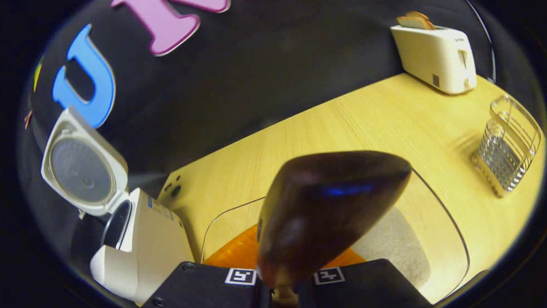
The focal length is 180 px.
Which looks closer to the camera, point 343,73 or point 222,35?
point 222,35

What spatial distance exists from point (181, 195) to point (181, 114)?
0.937 feet

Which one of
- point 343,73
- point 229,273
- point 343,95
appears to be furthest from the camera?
point 343,95

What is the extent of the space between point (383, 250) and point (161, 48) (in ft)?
1.690

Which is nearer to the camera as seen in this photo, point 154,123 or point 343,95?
point 154,123

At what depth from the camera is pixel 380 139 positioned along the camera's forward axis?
286 mm

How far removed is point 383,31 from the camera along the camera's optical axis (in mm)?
270

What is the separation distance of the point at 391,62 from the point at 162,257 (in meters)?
0.676

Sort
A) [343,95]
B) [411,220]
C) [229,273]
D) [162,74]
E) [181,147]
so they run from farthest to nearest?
[181,147] → [343,95] → [162,74] → [411,220] → [229,273]

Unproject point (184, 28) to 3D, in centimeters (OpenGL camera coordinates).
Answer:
(-16.8, 25.8, -21.7)

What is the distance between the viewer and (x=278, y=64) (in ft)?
1.102

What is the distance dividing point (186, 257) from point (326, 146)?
1.190ft

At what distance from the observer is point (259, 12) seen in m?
0.226

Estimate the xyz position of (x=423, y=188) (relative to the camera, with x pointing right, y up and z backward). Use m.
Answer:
(0.207, -0.058, -0.178)

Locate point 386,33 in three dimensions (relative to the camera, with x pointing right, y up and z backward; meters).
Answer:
(0.279, 0.334, -0.273)

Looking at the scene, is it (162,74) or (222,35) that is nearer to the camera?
(222,35)

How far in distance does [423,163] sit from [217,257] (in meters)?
0.291

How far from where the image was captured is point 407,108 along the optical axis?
0.962 ft

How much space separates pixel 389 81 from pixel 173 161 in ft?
2.479

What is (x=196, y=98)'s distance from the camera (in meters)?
0.372

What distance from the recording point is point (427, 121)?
0.242 metres

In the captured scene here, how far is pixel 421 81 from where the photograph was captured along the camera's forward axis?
31.6 centimetres

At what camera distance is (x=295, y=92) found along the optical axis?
0.408 m
